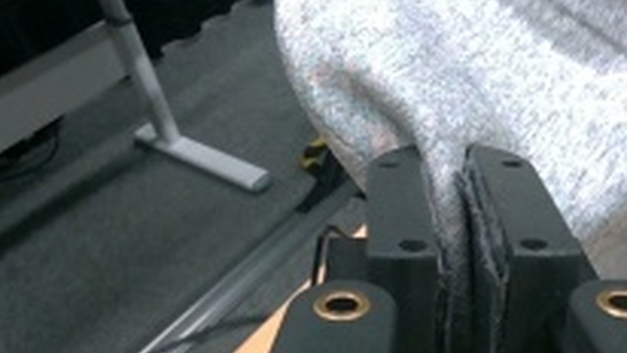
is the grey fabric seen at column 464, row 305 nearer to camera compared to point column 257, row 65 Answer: Yes
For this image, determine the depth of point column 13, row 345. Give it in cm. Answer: 148.1 cm
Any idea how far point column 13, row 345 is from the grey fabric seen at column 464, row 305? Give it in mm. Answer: 1570 mm
